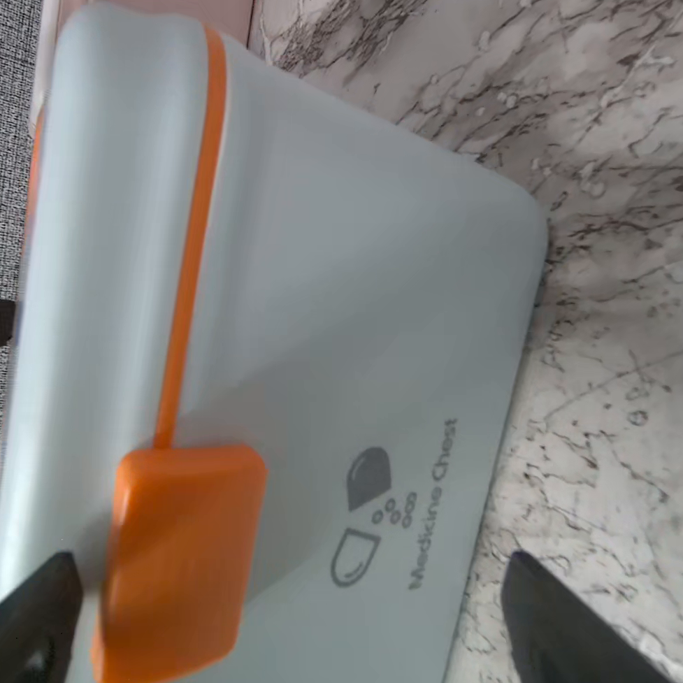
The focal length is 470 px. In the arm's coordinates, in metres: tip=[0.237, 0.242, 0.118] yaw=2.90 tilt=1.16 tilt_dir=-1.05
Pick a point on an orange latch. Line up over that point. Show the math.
Orange latch: pixel (179, 562)
Going straight down, the gripper lands at: (578, 538)
Offset right in the image: about -0.013 m
Offset up in the image: about 0.004 m
Image right, in the arm's axes = (cos(yaw), sin(yaw)) = (cos(2.90), sin(2.90)) = (-0.971, 0.239)
Image up, in the arm's axes = (-sin(yaw), cos(yaw)) = (-0.239, -0.971)
Move = offset right * image right + offset up * image up = -0.013 * (-0.971, 0.239) + 0.004 * (-0.239, -0.971) = (0.012, -0.007) m
New position = tip + move = (0.237, 0.242) + (0.012, -0.007) = (0.249, 0.235) m
Length of the move = sqrt(0.012^2 + (-0.007)^2) = 0.014 m
Lined up already (within 0.02 m)? 0.014 < 0.02, so yes
